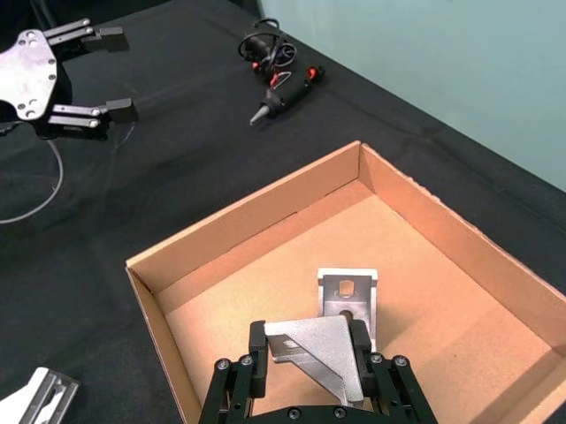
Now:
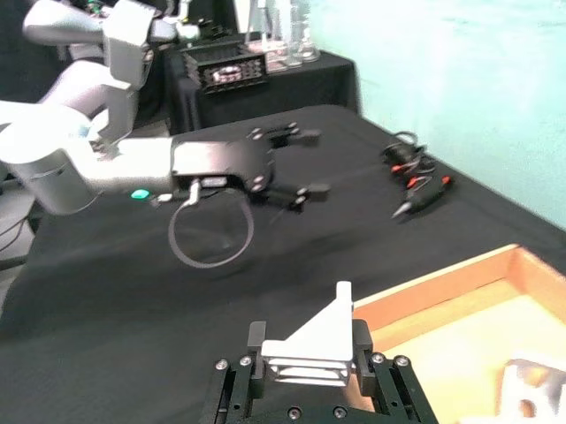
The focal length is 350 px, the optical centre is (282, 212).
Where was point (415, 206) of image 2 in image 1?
[274, 108]
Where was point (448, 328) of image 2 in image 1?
[289, 245]
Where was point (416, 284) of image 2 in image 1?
[243, 205]
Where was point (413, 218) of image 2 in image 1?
[274, 123]
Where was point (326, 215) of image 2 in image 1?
[177, 132]
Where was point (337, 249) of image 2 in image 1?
[184, 172]
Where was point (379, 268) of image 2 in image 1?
[228, 187]
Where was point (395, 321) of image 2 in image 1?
[233, 248]
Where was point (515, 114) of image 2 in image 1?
out of view
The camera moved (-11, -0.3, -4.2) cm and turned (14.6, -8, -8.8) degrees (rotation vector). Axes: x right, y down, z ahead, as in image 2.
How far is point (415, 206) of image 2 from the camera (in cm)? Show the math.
Same point in image 1: (274, 108)
Lens distortion: small
Corrected for the turn = (274, 108) rotated by (-14.6, 8, 8.8) degrees = (331, 203)
Disparity in x = 331 - 415 = -84 px
Pixels from centre = 331 - 282 = 49 px
Depth = (focal length * move right - pixels from centre * move ahead) / disparity = (350 * (-11) - 49 * (-4.2)) / (-84) = (-3850 - (-205.8)) / (-84) = -3644.2 / (-84) = 43.4 cm
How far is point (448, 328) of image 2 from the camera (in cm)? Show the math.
Same point in image 1: (289, 245)
Lens distortion: small
Corrected for the turn = (289, 245) rotated by (-14.6, 8, 8.8) degrees = (328, 345)
Disparity in x = 328 - 448 = -120 px
Pixels from centre = 328 - 282 = 46 px
Depth = (focal length * move right - pixels from centre * move ahead) / disparity = (350 * (-11) - 46 * (-4.2)) / (-120) = (-3850 - (-193.2)) / (-120) = -3656.8 / (-120) = 30.5 cm
